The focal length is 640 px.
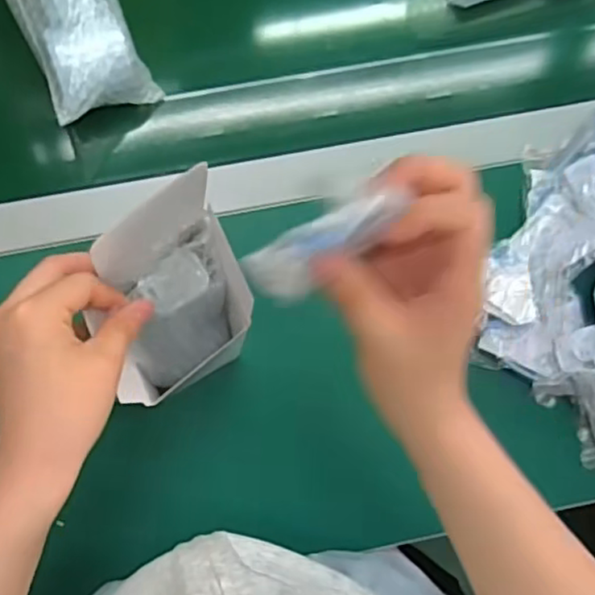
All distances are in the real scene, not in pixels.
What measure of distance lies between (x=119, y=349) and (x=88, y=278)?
1.50 inches

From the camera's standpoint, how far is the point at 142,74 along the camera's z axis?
0.526 metres

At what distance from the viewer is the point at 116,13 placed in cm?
50.7

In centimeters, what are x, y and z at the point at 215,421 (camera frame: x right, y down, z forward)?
(-6.9, 10.4, 51.9)

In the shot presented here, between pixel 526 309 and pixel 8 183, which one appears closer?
pixel 526 309

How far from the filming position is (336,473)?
1.710 feet

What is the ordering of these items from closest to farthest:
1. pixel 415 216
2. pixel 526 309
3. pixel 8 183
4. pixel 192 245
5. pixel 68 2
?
pixel 415 216
pixel 192 245
pixel 68 2
pixel 526 309
pixel 8 183

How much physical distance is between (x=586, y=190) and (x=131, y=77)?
0.380 meters

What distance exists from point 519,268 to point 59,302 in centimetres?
38.7

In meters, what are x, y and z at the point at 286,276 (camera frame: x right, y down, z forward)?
(-0.006, -0.008, 0.293)

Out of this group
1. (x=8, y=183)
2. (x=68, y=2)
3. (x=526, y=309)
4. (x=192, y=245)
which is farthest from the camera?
(x=8, y=183)

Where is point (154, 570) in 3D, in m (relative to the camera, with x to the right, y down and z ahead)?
(-0.079, 0.151, 0.330)

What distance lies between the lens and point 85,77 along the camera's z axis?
49.0cm

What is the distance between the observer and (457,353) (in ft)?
0.987

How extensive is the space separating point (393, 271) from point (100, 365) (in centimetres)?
14.2

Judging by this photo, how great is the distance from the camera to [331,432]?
1.727 feet

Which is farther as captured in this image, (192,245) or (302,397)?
(302,397)

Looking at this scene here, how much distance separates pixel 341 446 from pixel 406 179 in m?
0.293

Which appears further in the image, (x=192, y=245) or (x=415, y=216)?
(x=192, y=245)

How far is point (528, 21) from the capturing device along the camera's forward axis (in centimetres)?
70.0

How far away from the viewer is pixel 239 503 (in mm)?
512

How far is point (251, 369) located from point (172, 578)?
0.764ft

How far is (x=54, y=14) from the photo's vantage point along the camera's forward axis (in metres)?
0.496
